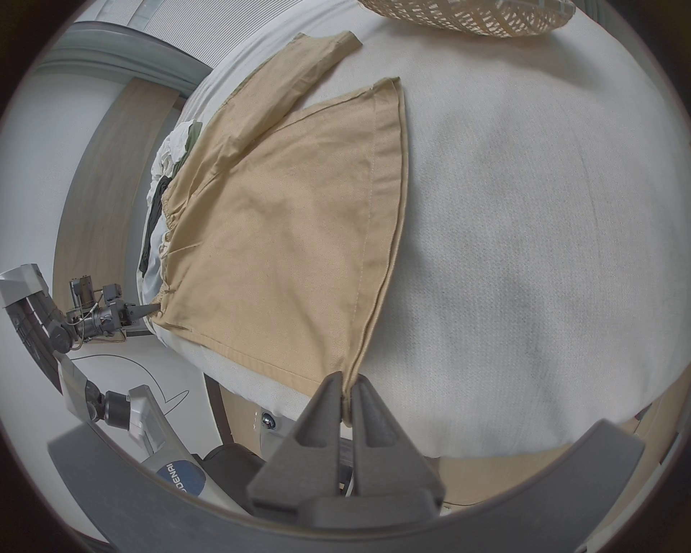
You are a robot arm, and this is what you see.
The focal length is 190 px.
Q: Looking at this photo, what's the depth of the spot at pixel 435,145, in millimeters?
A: 100mm
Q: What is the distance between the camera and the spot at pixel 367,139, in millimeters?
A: 125mm
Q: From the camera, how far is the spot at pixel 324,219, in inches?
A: 5.4in
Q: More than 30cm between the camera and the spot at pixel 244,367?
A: no
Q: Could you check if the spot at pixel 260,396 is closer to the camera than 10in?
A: yes
